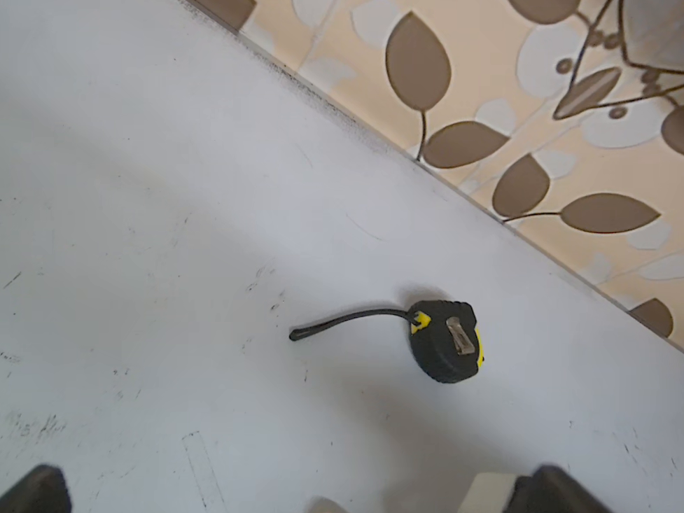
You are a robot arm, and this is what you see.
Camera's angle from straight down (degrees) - 46 degrees
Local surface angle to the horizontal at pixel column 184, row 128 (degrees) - 0 degrees
